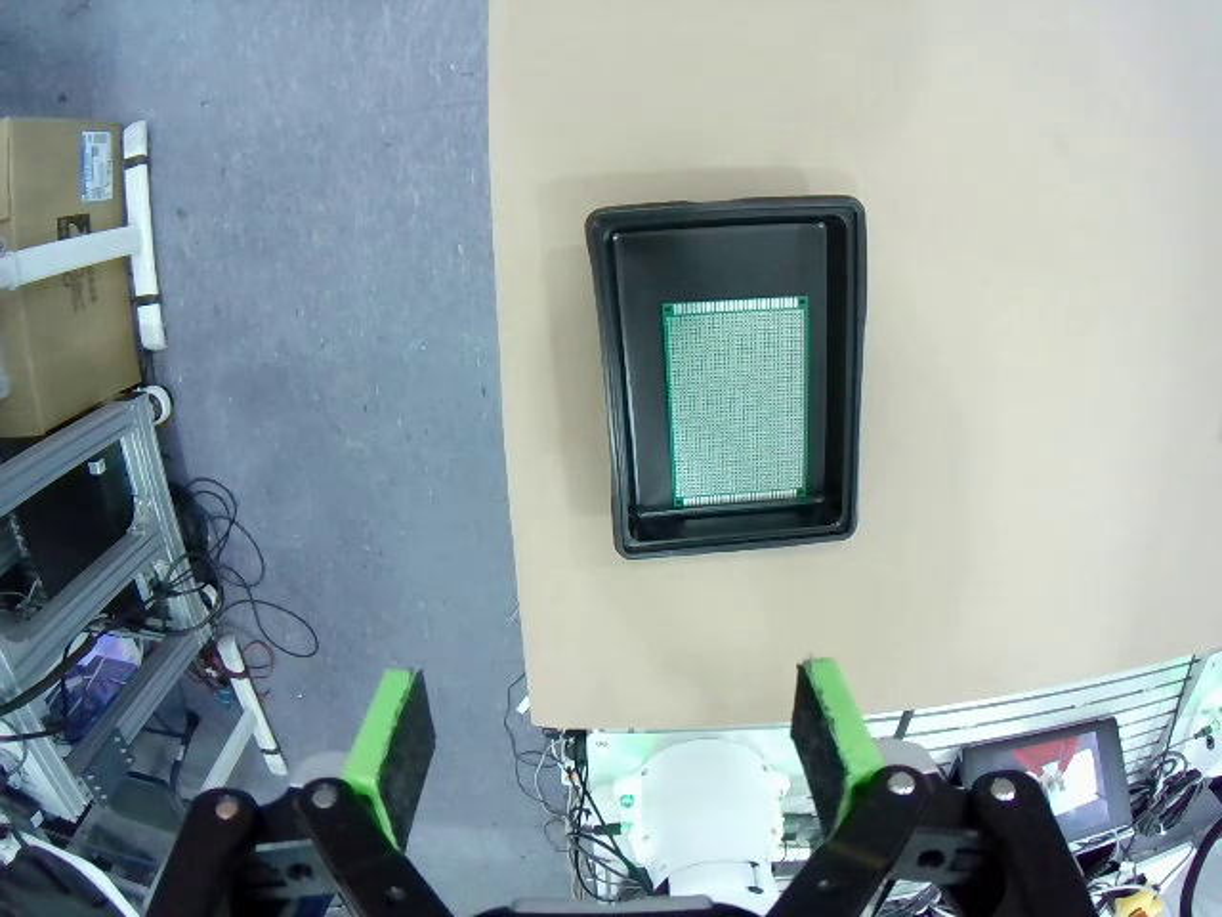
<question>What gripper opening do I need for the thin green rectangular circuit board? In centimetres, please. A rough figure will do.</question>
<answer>8</answer>
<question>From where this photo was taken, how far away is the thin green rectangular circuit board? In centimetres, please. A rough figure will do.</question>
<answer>38</answer>
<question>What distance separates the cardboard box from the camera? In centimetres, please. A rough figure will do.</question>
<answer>102</answer>
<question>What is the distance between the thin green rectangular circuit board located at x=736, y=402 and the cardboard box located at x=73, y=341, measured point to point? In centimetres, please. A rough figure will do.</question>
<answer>129</answer>
